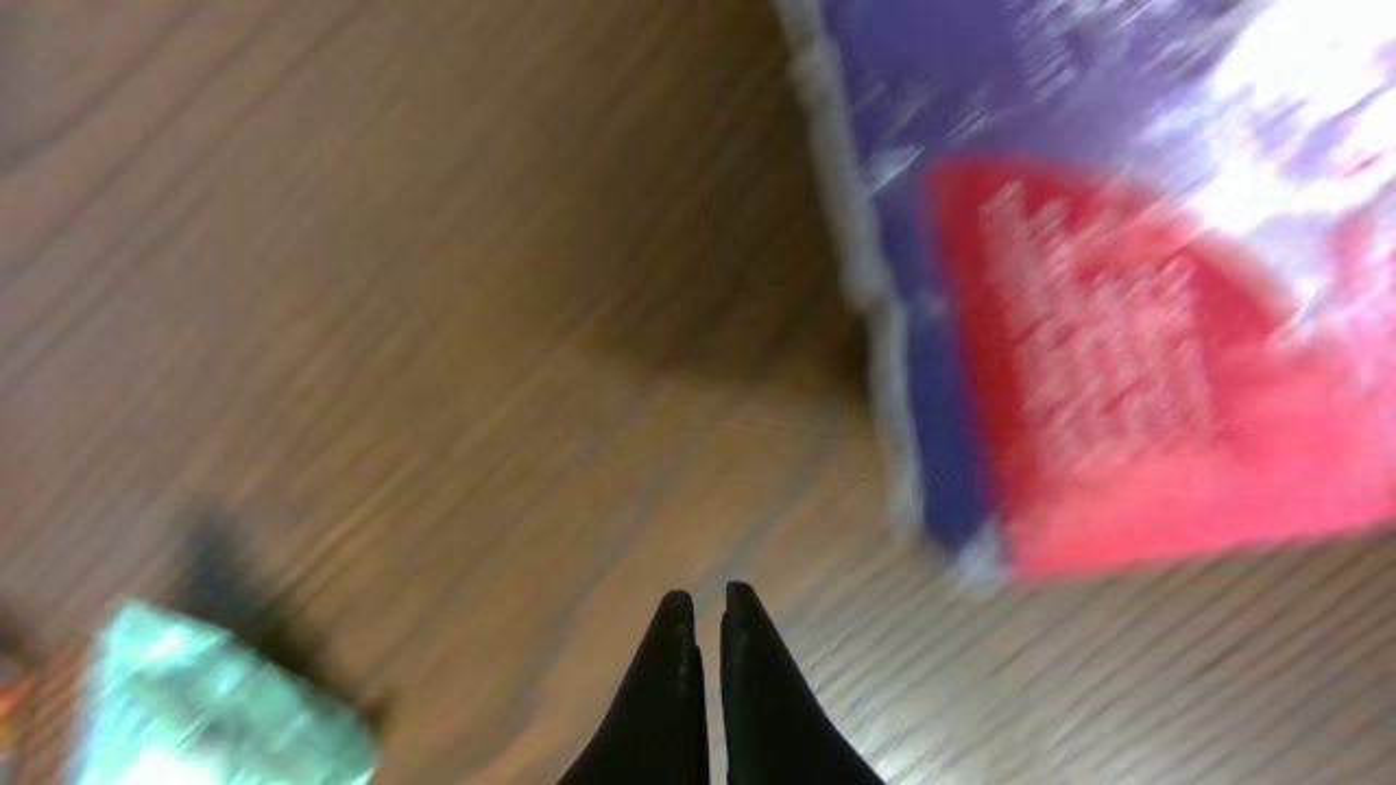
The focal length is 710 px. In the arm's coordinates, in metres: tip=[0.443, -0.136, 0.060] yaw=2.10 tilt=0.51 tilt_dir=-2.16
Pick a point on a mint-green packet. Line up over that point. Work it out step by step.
Mint-green packet: at (201, 718)
Going straight down, the gripper lands at: (763, 549)
Gap right in the picture: about -0.138 m
Gap up in the picture: about -0.047 m
Picture right, in the arm's axes = (cos(yaw), sin(yaw)) = (cos(2.10), sin(2.10)) = (-0.505, 0.863)
Picture up, in the arm's axes = (-sin(yaw), cos(yaw)) = (-0.863, -0.505)
Move = gap right * picture right + gap up * picture up = -0.138 * (-0.505, 0.863) + (-0.047) * (-0.863, -0.505) = (0.110, -0.095) m
New position = tip + move = (0.443, -0.136) + (0.110, -0.095) = (0.553, -0.231) m
Length of the move = sqrt(0.110^2 + (-0.095)^2) = 0.145 m
Lined up to begin with (within 0.02 m)? 0.145 >= 0.02, so no
